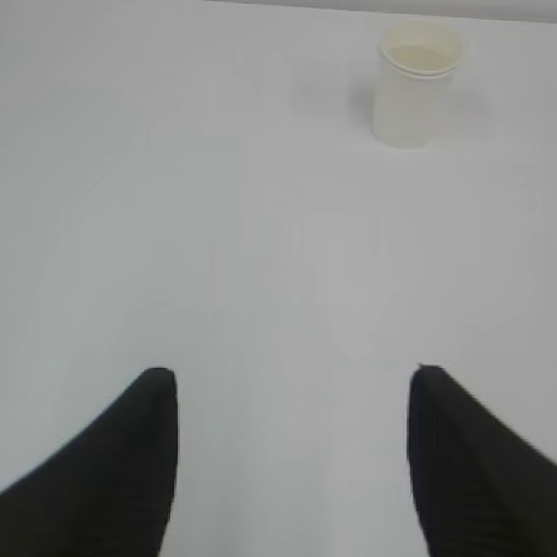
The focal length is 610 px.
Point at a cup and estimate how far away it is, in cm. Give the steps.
Location: (419, 51)
Edges: (412, 147), (422, 22)
Size in pixels = sqrt((422 - 412)^2 + (147 - 22)^2) = 125 px
True size ≈ 10.3 cm
Distance from the camera = focal length * true size / size in pixels = 610 * 10.3 / 125 = 50.3 cm
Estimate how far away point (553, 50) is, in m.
0.661
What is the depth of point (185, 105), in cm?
57.3
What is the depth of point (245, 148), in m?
0.539
